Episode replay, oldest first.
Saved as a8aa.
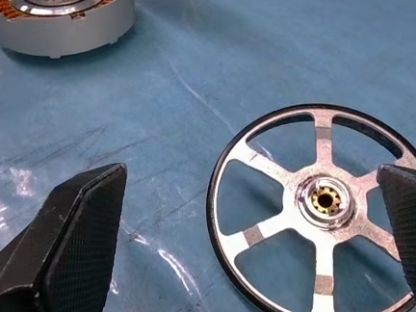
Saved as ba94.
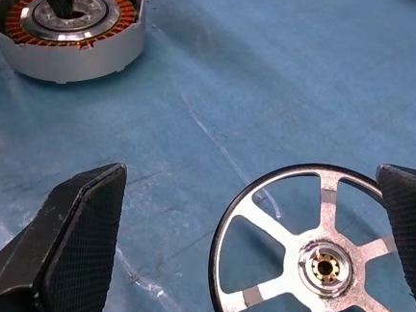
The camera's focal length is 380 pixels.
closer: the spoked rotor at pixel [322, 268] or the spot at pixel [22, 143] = the spoked rotor at pixel [322, 268]
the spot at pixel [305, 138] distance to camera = 22.0 centimeters
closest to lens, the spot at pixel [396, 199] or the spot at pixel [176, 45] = the spot at pixel [396, 199]
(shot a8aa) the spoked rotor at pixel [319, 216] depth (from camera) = 13.1 centimeters
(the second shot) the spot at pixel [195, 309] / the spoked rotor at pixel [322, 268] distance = 5.4 centimeters
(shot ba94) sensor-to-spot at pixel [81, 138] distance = 20.6 centimeters
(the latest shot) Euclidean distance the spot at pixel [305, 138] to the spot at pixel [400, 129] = 6.4 centimeters
